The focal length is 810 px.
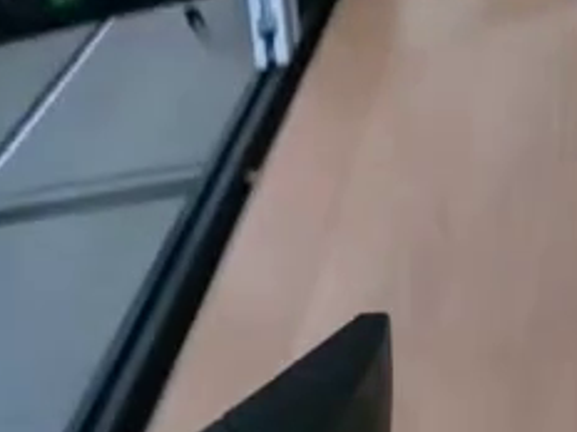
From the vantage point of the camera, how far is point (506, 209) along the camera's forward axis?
0.267 metres

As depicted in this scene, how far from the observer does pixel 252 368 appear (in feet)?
0.866

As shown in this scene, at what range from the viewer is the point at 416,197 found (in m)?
0.292

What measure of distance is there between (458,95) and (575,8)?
72mm

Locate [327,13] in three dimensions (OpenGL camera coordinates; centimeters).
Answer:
(2.3, 11.1, -44.7)

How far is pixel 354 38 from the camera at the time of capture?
1.330 ft

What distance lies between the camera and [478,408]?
214 millimetres

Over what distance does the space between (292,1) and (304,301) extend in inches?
7.88

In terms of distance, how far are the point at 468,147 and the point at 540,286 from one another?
0.082 metres

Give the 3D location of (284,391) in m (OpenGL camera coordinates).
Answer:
(0.000, -0.017, -0.080)

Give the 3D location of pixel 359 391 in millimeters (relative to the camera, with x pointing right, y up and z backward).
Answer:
(7, -17, -79)

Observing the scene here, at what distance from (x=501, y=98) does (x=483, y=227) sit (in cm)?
7.5

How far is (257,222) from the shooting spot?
1.060 ft

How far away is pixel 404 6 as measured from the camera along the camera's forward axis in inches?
16.15

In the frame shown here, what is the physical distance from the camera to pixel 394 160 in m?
0.315

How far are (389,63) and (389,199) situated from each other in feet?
0.328

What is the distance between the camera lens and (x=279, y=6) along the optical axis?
0.417 metres

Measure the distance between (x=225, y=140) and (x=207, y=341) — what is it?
0.110 metres
